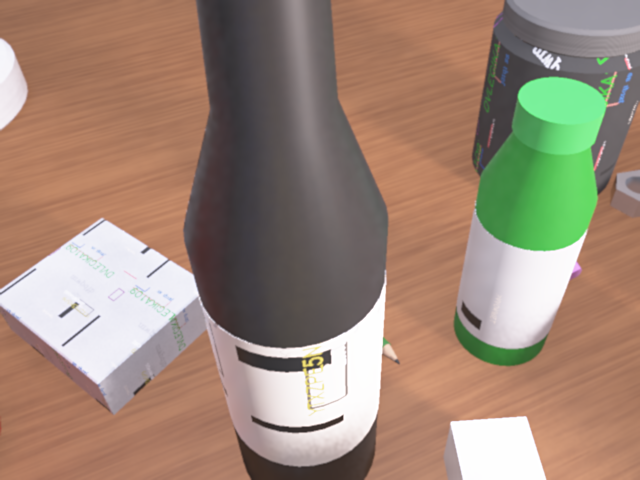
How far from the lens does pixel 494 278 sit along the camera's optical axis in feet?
0.887

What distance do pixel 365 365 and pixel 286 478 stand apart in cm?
6.9

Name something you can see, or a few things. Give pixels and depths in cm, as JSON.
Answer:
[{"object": "box", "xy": [105, 312], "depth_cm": 30.4}]

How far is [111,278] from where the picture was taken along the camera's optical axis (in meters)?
0.320

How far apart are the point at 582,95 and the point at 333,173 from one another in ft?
0.401

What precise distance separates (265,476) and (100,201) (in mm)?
226

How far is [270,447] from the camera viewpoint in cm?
22.9

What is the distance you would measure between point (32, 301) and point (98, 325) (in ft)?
0.130

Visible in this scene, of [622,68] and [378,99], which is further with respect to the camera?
[378,99]

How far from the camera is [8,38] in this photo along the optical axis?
56.3 centimetres

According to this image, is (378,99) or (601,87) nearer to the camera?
(601,87)

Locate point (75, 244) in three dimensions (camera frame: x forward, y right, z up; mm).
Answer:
(338, -130, -2)

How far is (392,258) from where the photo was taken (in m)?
0.361

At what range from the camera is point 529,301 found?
0.894 feet

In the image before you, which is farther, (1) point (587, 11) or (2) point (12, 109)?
(2) point (12, 109)

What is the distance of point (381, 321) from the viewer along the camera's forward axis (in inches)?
8.16

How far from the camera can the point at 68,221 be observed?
0.392 metres

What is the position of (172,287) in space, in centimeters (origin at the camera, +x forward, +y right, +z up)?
(31.4, -7.3, -2.3)
